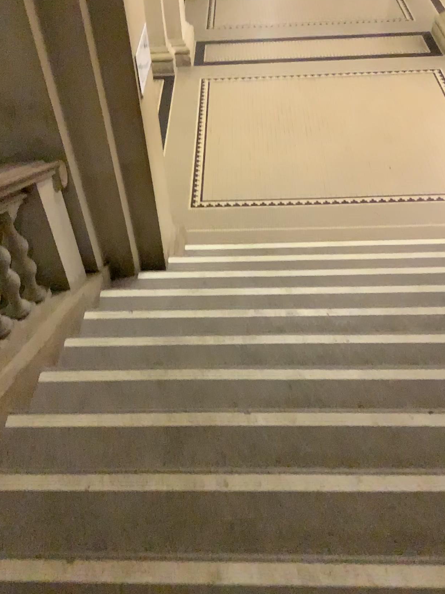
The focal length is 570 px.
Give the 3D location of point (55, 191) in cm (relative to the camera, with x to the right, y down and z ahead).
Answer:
(-85, -53, 287)

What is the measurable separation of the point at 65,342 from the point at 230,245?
1948 millimetres

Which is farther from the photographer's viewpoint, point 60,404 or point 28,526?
point 60,404

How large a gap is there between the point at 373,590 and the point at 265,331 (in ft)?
5.28

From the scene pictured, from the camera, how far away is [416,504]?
171cm

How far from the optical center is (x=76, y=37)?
2720mm

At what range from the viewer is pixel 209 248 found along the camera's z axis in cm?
439

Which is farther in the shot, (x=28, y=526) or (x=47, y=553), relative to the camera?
(x=28, y=526)

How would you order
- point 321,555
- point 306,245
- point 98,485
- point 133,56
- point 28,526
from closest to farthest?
1. point 321,555
2. point 28,526
3. point 98,485
4. point 133,56
5. point 306,245

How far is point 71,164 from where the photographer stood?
301 cm

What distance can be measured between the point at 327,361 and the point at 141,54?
2025 millimetres

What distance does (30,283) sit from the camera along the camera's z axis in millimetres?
2775

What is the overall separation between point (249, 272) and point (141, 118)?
1.21 m

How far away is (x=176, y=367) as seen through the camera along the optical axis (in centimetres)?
255

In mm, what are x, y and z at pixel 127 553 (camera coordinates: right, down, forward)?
(-260, 703, 1583)

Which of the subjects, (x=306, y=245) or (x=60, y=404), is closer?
(x=60, y=404)

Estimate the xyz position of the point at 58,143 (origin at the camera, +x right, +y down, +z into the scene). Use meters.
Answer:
(-0.83, -0.78, 2.86)

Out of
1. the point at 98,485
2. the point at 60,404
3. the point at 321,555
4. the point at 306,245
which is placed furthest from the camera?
the point at 306,245

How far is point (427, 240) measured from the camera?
447cm

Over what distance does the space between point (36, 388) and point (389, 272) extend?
2406mm

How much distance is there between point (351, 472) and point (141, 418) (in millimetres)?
788

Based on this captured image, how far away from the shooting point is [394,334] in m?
2.80

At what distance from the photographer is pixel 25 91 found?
8.74ft
